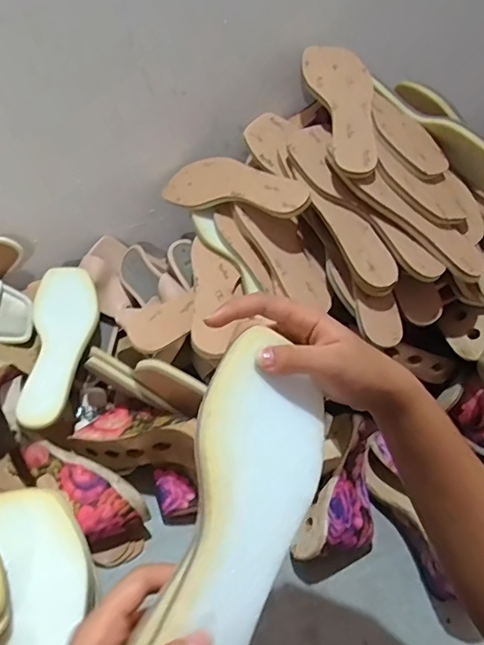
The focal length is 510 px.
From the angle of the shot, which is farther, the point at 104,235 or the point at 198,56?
the point at 104,235

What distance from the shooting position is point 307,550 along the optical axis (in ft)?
1.749

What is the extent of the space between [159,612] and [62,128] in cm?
60.0

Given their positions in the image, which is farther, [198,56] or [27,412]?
[198,56]

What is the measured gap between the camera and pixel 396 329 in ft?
1.929

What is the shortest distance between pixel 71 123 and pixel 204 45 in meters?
0.207

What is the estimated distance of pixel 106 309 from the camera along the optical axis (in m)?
0.713

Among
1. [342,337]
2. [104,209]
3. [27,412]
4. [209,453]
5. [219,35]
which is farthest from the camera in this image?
[104,209]

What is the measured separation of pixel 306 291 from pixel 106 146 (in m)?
0.353

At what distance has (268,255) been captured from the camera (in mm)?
626

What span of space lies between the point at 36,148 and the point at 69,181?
63mm

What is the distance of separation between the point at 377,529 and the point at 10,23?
28.37 inches

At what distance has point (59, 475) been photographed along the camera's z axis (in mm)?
565

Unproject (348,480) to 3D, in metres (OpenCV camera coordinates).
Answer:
(0.124, 0.184, 0.589)

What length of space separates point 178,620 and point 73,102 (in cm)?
60.8

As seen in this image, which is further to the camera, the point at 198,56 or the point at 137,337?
the point at 198,56

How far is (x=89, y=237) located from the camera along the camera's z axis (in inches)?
30.70

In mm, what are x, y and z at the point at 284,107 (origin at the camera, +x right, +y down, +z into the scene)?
(65, -329, 773)

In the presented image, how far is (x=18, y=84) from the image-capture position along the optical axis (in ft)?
1.971

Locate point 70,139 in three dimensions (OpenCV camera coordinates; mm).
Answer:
(-229, -245, 675)

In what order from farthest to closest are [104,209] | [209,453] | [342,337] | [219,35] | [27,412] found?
[104,209]
[219,35]
[27,412]
[342,337]
[209,453]

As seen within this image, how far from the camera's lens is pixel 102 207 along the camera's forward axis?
76.2cm

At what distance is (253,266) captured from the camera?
636mm
